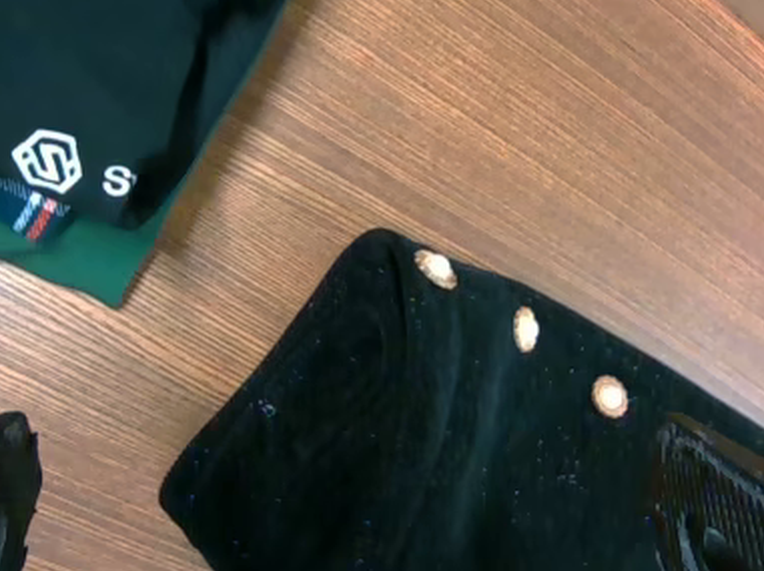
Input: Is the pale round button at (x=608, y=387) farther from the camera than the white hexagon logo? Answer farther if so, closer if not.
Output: farther
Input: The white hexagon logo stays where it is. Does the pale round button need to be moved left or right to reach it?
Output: left
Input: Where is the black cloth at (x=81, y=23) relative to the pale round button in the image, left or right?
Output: left
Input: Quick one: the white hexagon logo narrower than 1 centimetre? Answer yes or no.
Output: no
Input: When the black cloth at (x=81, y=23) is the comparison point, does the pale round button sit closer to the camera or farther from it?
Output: farther
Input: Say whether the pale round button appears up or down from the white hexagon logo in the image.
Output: down
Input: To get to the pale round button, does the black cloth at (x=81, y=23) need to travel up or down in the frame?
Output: down
